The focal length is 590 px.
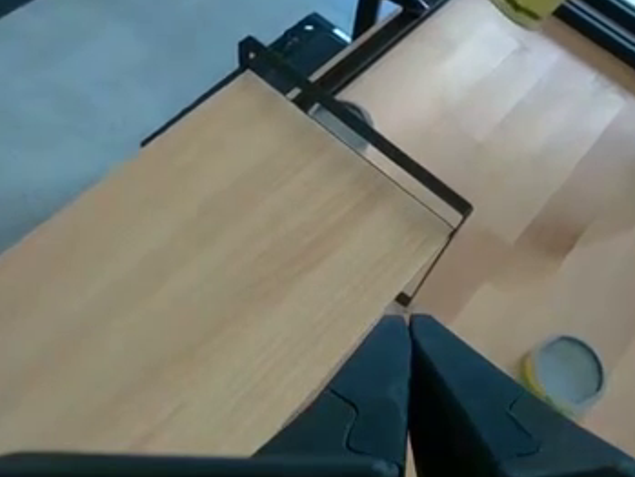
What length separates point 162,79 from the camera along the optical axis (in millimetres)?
1714

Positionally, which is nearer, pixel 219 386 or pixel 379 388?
pixel 379 388

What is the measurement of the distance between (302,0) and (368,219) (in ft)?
5.54

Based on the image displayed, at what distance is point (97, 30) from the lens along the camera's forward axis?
1.78 m

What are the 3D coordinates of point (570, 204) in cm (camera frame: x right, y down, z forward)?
(26.6, -3.5, 60.5)

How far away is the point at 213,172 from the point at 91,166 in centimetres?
126.3

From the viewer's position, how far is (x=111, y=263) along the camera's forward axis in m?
0.38

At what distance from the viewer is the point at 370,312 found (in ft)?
1.23

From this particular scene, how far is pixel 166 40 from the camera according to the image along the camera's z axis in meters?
1.78

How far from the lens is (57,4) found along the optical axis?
1.81 m

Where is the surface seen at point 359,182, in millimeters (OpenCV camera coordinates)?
(30, -39, 418)

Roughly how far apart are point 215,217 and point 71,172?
1.29 metres

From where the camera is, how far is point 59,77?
1688mm

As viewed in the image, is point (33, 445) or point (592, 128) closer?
point (33, 445)

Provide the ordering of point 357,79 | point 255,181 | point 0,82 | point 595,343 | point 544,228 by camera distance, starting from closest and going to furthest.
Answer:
point 255,181 < point 595,343 < point 544,228 < point 357,79 < point 0,82

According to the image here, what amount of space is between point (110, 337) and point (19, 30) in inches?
67.96

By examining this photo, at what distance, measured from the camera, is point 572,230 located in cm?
59.1

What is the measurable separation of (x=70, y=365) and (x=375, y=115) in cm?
41.0

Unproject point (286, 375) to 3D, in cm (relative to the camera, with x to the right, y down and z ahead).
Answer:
(-1.8, 8.2, 35.3)

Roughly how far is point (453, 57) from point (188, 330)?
1.585 feet

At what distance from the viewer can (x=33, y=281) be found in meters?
0.36

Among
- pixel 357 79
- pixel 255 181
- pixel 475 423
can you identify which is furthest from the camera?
pixel 357 79

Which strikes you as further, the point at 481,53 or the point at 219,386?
the point at 481,53
